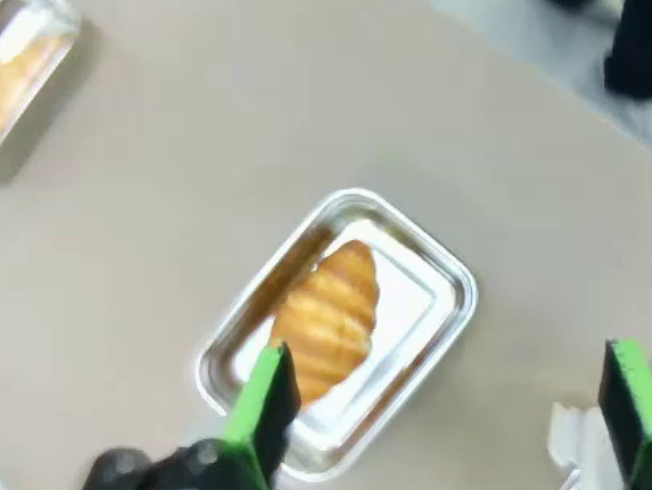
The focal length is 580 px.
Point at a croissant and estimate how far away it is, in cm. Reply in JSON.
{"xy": [325, 318], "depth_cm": 37.6}
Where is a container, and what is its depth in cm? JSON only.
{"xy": [428, 290], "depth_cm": 42.3}
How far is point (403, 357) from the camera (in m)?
0.412
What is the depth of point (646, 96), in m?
1.322
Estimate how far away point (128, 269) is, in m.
0.429
